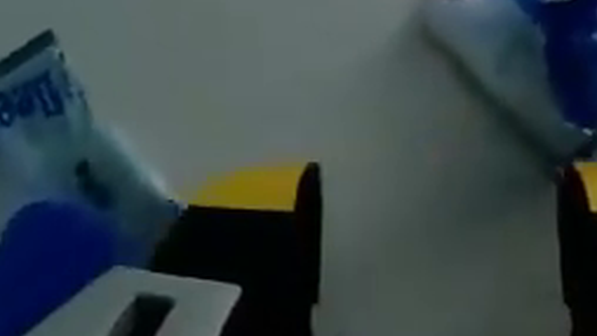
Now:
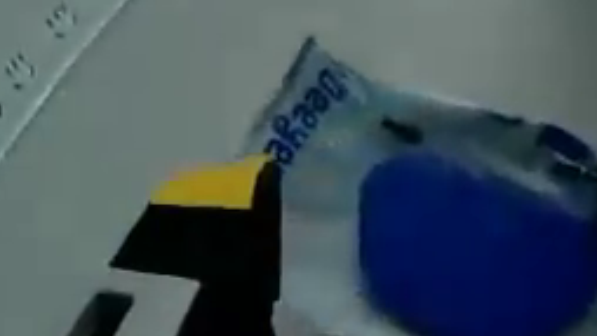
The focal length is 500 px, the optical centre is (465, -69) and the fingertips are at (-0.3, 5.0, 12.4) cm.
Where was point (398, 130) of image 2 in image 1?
[88, 183]
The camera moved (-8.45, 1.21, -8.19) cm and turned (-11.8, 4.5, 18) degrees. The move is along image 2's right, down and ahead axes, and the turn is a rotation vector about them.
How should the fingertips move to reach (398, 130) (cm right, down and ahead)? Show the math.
In image 1: (88, 183)
Lens distortion: too large to triangulate
Depth by eye ≈ 21.4 cm
Right of the camera ≈ -3.1 cm
Down from the camera ≈ 9.1 cm
From the fingertips = (right, down, depth) − fingertips = (-3.1, 9.1, 21.4) − (-0.3, 5.0, 12.4) = (-2.8, 4.1, 9.0) cm
If I closed now, would that point be between the fingertips? no
